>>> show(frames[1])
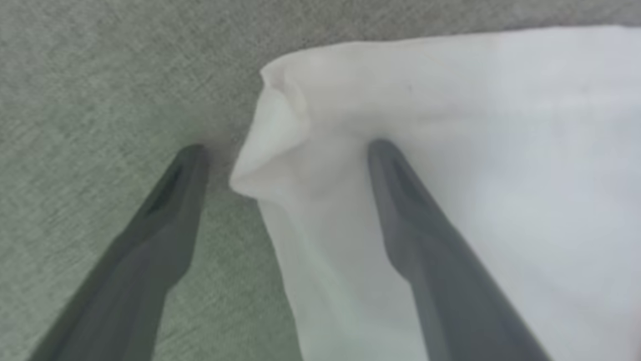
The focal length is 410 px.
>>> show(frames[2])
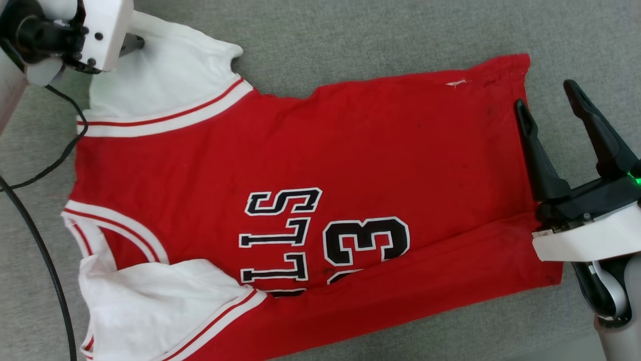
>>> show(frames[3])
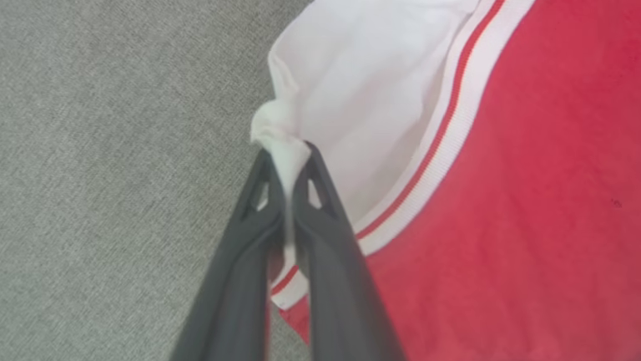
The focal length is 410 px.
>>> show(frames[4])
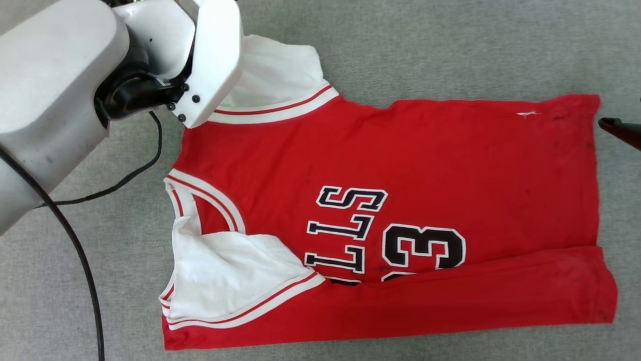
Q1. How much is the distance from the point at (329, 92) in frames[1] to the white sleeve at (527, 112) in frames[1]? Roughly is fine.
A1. approximately 5 cm

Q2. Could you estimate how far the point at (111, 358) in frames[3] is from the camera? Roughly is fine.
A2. approximately 20 cm

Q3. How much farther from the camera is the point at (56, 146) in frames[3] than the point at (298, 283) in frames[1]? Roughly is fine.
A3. 9 cm

